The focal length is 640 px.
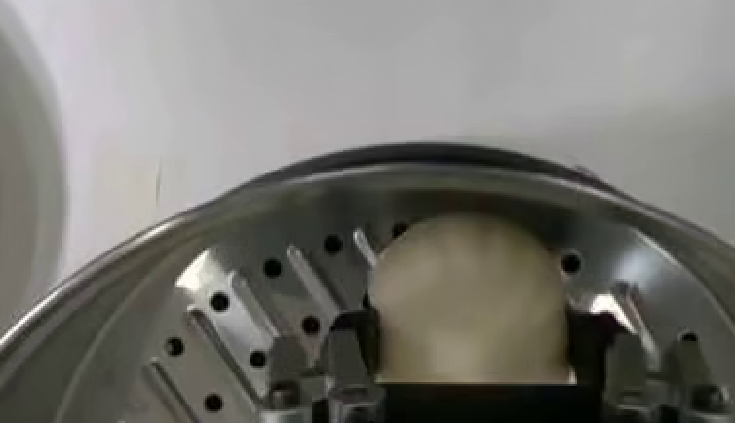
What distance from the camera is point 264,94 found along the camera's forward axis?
37.2 cm

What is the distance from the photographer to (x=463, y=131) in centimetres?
36.8

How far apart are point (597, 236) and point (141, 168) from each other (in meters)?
0.267

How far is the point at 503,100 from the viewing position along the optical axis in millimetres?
364

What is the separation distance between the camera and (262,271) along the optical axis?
0.235 metres

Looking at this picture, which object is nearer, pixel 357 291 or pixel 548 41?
pixel 357 291

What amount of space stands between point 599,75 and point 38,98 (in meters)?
0.322

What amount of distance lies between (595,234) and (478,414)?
0.092 metres

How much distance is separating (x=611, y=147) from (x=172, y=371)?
26.1cm

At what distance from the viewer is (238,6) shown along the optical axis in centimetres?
36.7

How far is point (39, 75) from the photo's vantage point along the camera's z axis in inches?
14.91

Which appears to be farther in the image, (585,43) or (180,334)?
(585,43)

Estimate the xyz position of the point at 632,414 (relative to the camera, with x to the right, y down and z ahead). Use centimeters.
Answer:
(6.1, 4.7, 14.4)

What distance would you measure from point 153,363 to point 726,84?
33.5cm

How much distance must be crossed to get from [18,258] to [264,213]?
0.777 feet

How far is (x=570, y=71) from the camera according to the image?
359 mm

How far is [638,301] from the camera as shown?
0.239 meters

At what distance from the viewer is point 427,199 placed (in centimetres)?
24.0

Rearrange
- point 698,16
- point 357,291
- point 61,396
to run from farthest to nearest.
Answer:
1. point 698,16
2. point 357,291
3. point 61,396

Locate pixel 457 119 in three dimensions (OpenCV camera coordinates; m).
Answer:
(0.053, -0.053, 0.367)

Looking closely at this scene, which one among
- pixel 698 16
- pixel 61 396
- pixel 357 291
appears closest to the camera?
pixel 61 396

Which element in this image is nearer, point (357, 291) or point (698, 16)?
point (357, 291)

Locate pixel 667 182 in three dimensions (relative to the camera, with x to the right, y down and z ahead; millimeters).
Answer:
(177, -17, 358)
